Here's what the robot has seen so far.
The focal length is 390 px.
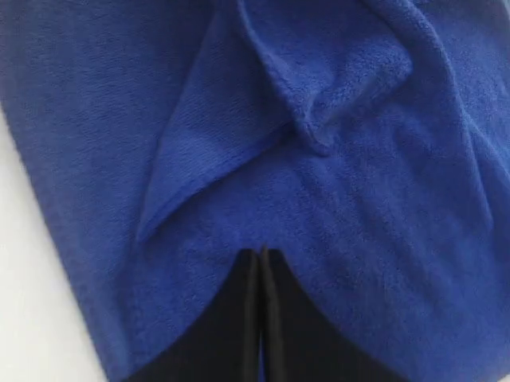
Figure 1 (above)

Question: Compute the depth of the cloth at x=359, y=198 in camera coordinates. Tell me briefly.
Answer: Close to 192 mm.

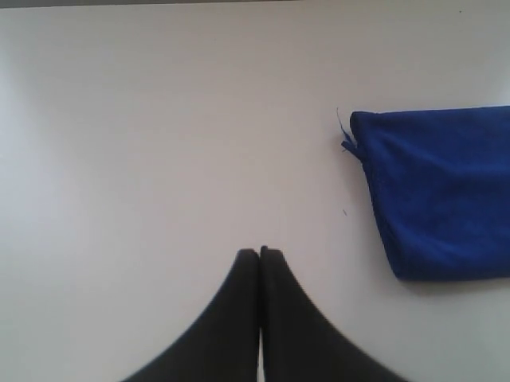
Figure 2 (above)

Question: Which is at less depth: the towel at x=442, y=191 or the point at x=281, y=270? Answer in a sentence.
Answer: The point at x=281, y=270 is nearer the lens.

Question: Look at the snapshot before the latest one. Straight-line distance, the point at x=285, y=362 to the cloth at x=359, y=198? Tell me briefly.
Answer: About 138 mm, straight-line.

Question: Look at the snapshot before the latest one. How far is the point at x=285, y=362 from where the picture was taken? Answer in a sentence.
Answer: It's about 64 mm away.

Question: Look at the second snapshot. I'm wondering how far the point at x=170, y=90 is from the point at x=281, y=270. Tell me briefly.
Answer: approx 388 mm

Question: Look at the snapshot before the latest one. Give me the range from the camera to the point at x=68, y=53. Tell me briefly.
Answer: Somewhere near 160 mm.

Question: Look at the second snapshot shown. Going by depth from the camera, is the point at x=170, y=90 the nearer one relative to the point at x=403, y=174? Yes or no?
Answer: No.

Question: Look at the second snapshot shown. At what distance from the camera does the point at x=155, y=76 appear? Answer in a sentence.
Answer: It's about 471 mm away.

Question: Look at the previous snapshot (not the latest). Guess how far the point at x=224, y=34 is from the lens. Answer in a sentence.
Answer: It's about 180 mm away.

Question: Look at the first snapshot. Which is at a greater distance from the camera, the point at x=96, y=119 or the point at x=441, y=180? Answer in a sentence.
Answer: The farther one is the point at x=441, y=180.

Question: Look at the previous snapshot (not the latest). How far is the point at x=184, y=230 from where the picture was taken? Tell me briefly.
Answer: Somewhere near 166 mm.

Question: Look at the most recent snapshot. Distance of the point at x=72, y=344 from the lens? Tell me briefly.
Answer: Roughly 284 mm.

